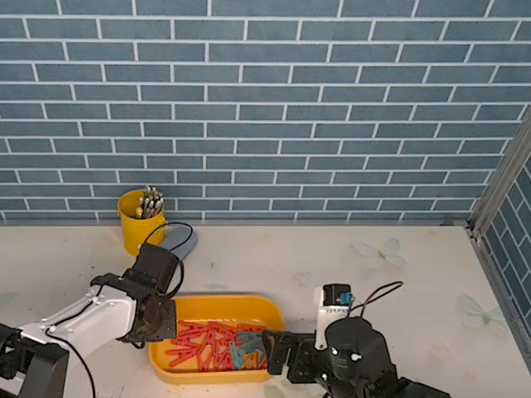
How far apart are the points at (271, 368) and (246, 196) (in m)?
0.55
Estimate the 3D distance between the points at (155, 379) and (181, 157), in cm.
46.2
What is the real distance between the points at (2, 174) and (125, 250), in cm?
30.7
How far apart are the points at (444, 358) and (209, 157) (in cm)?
60.7
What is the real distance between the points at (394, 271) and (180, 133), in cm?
53.7
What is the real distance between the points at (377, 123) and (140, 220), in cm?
50.5
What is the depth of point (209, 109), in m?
1.04
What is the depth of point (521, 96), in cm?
103.0
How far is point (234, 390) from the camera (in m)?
0.97
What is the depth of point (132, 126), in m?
1.07
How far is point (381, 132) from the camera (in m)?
1.09
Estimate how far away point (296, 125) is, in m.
1.07
